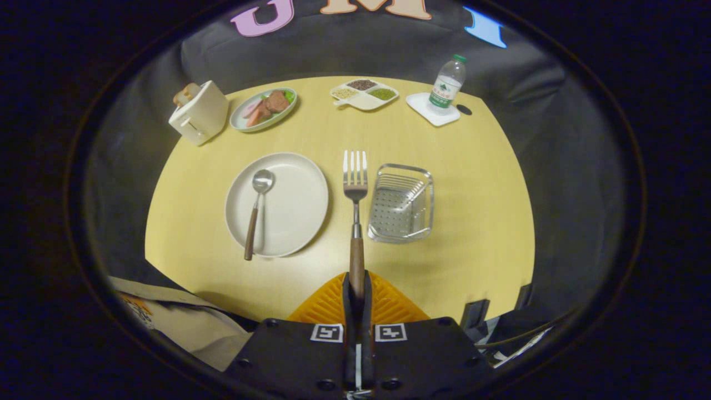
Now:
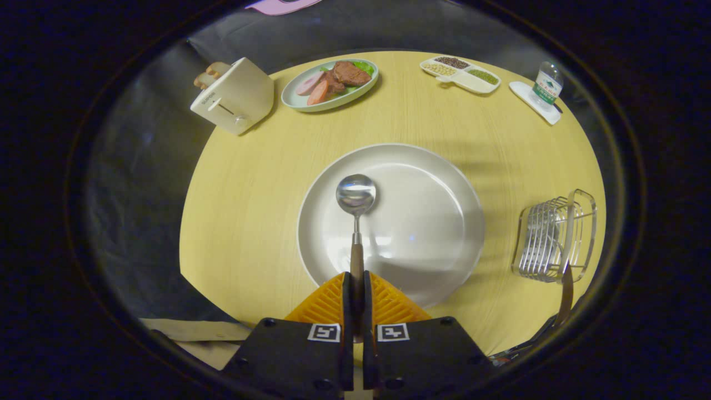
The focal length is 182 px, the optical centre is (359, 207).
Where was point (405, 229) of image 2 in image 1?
[286, 204]
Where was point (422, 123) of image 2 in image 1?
[312, 138]
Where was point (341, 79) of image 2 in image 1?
[269, 107]
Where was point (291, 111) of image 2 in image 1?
[235, 131]
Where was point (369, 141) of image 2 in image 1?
[276, 153]
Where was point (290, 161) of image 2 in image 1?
[229, 166]
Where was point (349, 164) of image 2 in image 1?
[259, 167]
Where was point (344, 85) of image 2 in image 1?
[270, 112]
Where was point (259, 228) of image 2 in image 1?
[207, 211]
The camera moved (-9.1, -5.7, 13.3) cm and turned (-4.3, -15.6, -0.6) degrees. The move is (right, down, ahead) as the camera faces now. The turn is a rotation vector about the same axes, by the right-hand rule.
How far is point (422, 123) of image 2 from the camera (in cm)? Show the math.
Match in image 1: (312, 138)
Lens distortion: too large to triangulate
Depth ~ 22.7 cm
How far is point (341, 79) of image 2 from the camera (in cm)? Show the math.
Match in image 1: (269, 107)
Lens distortion: too large to triangulate
Depth ~ 25.5 cm
